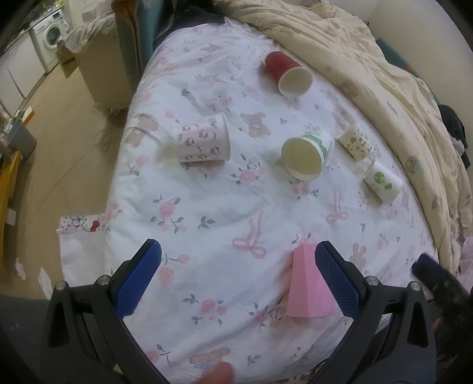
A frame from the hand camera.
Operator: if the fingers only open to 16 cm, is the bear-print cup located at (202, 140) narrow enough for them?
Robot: Yes.
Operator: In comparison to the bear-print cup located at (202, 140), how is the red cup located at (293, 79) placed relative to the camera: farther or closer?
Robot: Farther.
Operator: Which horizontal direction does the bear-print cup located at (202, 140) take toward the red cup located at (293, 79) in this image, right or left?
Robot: Right.
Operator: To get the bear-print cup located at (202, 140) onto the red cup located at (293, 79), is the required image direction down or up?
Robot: Up.
